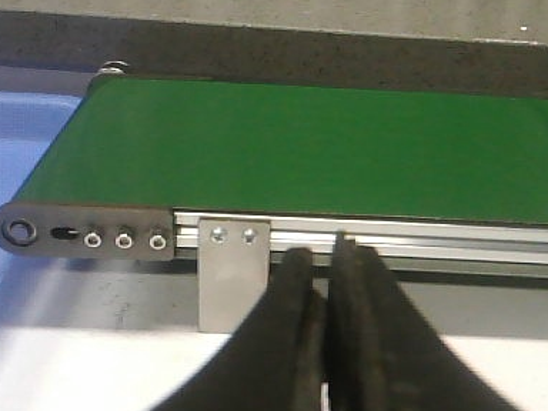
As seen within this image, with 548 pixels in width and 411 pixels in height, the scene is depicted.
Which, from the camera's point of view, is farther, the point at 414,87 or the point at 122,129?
the point at 414,87

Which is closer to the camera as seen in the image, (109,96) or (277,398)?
(277,398)

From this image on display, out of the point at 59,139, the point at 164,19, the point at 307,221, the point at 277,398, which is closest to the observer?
the point at 277,398

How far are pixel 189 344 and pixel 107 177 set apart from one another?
0.092 m

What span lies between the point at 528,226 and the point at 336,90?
169 millimetres

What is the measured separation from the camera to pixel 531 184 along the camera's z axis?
0.359 m

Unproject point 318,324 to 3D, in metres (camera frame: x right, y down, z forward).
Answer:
(0.007, 0.019, 0.112)

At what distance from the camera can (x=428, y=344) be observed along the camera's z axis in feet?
0.283

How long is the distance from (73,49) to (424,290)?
298 mm

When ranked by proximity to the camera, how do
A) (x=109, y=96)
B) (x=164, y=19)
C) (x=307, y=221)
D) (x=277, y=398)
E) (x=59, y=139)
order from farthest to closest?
(x=164, y=19) → (x=109, y=96) → (x=59, y=139) → (x=307, y=221) → (x=277, y=398)

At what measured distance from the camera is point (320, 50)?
1.618 ft

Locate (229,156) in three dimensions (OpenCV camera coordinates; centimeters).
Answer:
(-2.4, -2.6, 37.7)

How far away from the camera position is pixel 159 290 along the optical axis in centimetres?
39.4

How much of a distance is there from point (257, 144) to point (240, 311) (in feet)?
0.302

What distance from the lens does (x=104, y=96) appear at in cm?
43.4

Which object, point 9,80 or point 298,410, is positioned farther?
point 9,80

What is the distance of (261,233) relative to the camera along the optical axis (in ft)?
1.093

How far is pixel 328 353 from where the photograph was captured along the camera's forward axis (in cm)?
11.4

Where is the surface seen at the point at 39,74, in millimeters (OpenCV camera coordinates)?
(-169, -95, 517)

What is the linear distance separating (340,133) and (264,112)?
5.1 centimetres

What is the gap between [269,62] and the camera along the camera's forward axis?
1.643 ft

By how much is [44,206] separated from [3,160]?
187mm

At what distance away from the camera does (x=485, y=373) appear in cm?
34.8
